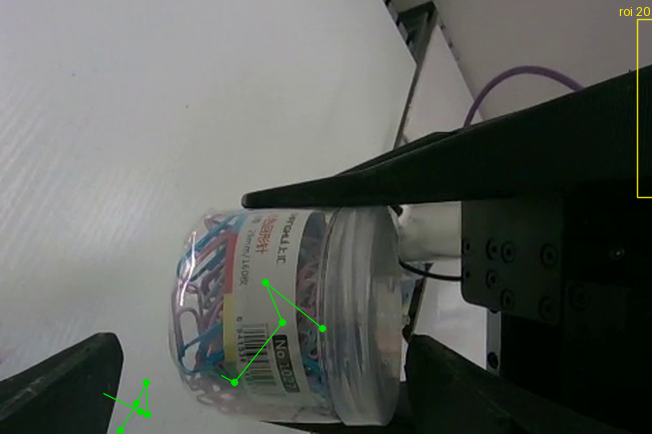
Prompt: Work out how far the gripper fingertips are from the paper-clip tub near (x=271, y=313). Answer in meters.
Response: 0.03

